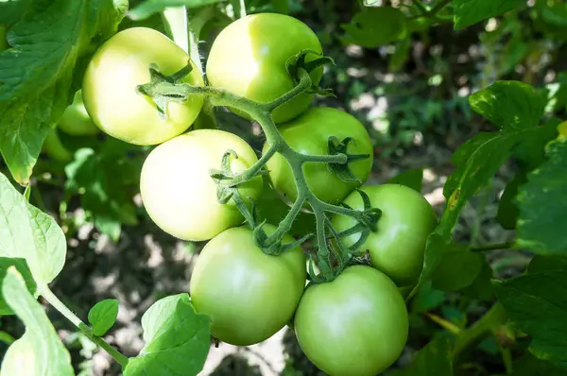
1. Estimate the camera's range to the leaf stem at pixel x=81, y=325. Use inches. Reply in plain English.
The range from the camera to the leaf stem at pixel x=81, y=325 is 18.5 in.
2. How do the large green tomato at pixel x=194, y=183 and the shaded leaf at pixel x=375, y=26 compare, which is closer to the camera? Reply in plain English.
In the depth comparison of the large green tomato at pixel x=194, y=183 and the shaded leaf at pixel x=375, y=26, the closer one is the large green tomato.
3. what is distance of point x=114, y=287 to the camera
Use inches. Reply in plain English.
The estimated depth of point x=114, y=287 from the camera is 35.9 in.
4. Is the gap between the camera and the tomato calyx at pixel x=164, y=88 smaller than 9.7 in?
no
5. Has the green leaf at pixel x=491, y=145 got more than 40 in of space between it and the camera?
no
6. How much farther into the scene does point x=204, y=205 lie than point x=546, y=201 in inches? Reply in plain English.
Subtracting the depth of point x=546, y=201 from that of point x=204, y=205 gives 3.3 in.
